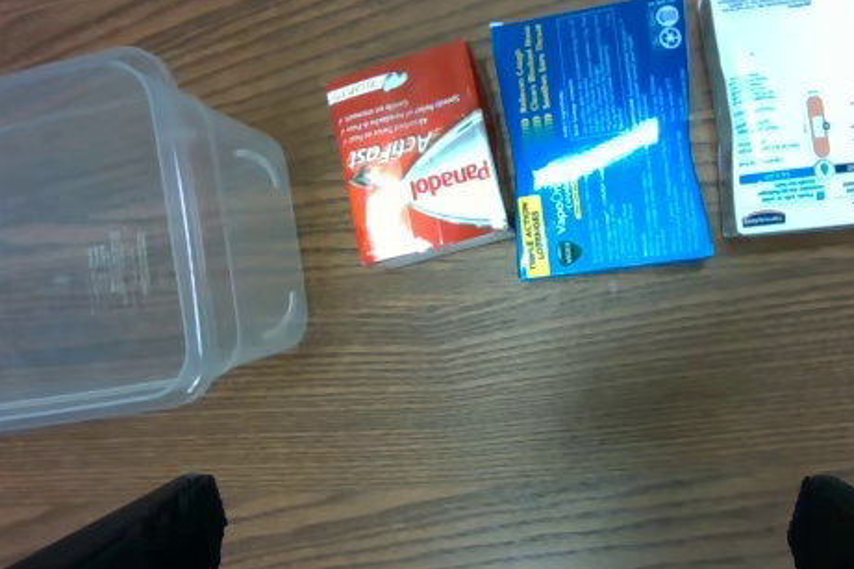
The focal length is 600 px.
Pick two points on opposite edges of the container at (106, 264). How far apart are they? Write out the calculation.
True size ≈ 13.1 cm
Edges: (66, 61), (114, 413)
Size in pixels = √((114 - 66)² + (413 - 61)²) = 355 px
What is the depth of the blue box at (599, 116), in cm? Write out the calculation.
True size ≈ 11.0 cm
Edges: (587, 10), (617, 268)
Size in pixels = √((617 - 587)² + (268 - 10)²) = 260 px
Distance from the camera = focal length · true size / size in pixels = 600 · 11.0 / 260 = 25.4 cm
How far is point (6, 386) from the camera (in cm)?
35.2
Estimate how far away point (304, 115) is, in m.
0.311
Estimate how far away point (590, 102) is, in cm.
25.1
